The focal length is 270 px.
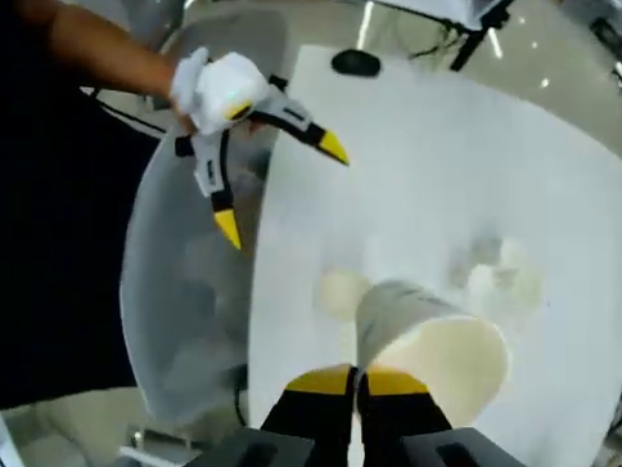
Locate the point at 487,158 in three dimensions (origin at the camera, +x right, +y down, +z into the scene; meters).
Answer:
(0.344, -0.154, 0.444)

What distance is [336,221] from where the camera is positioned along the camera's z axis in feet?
1.41

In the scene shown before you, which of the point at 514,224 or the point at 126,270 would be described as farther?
the point at 514,224

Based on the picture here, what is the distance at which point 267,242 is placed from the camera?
0.43 m

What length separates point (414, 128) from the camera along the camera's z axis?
0.46m

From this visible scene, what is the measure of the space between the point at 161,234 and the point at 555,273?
735mm

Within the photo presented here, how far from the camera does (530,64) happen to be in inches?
56.84

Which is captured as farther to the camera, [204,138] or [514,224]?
[514,224]

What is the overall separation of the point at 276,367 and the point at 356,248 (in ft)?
0.76

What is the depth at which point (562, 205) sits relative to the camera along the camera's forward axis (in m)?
0.43

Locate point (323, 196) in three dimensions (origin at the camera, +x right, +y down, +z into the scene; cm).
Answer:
(1.9, -6.0, 43.7)

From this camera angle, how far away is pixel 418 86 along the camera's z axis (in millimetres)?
470

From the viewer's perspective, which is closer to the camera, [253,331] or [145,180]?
[145,180]

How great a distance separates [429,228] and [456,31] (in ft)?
1.26

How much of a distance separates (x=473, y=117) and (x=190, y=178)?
1.769 feet

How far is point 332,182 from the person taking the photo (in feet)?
1.44

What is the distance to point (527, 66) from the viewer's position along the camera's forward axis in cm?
144.0
